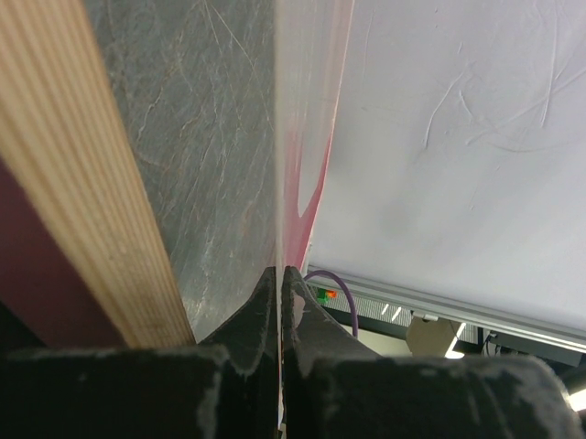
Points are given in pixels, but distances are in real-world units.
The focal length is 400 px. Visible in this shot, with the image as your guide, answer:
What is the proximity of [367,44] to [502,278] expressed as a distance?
19.44 inches

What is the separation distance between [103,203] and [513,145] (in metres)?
0.535

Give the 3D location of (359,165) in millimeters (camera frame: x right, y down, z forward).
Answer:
(96, -78, 574)

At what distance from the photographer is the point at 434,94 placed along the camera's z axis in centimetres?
45.7

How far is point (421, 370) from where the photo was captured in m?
0.032

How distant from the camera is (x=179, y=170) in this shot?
11.4 centimetres

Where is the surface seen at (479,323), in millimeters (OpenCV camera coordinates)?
(373, 208, 794)

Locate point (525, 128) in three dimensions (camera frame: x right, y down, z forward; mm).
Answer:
(271, -107, 463)

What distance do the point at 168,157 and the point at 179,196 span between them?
0.63 inches

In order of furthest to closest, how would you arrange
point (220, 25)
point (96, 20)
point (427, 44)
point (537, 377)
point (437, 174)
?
point (437, 174), point (427, 44), point (220, 25), point (96, 20), point (537, 377)

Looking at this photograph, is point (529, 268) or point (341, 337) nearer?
point (341, 337)

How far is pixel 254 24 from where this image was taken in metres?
0.151

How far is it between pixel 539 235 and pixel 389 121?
305mm

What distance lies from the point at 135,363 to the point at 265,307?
2.57 inches

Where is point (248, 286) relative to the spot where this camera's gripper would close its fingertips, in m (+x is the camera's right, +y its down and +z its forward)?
(-0.025, 0.025, 0.111)

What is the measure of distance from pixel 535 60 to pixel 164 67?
1.416 ft

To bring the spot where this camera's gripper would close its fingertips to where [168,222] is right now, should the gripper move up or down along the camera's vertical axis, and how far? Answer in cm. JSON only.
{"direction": "up", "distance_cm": 1.8}

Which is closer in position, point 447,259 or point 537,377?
point 537,377

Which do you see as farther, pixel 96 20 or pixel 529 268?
pixel 529 268

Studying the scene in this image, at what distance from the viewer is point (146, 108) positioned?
0.293 feet

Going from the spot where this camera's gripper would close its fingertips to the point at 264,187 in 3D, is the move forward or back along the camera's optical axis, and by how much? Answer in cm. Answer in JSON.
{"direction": "forward", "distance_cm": 9.1}

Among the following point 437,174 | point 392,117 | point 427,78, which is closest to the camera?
point 427,78

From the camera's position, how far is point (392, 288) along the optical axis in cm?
80.2

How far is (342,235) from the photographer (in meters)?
0.718

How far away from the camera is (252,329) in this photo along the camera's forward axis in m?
0.084

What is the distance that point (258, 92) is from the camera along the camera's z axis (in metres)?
0.181

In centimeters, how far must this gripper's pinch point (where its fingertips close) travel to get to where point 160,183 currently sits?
6.1
